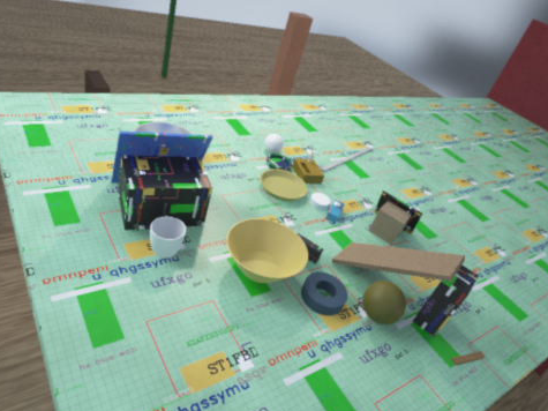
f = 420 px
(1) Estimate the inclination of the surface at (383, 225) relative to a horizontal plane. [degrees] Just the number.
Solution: 90
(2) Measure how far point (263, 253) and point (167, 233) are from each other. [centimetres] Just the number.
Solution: 15.0
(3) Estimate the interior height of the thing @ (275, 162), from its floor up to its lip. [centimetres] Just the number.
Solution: 0.9
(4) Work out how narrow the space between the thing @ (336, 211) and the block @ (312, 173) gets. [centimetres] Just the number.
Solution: 6.9
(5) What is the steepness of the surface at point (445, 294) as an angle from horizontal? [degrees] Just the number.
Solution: 90
